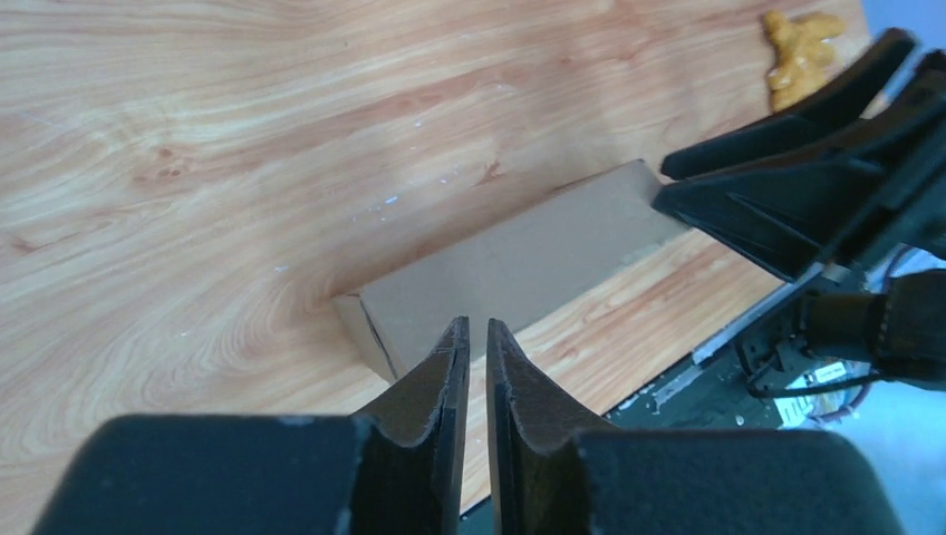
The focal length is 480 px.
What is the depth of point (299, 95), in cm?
28.6
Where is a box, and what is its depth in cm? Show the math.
Position in the image: (517, 270)
Edge pixels: (491, 228), (536, 321)
Size in the image = √((536 − 491)² + (321 − 228)²) = 103 px
Real size ≈ 5.0 cm
Distance = focal length × real size ÷ size in the image = 480 × 5.0 ÷ 103 = 23.3 cm
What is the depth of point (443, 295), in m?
0.21
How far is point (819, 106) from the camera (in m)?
0.24
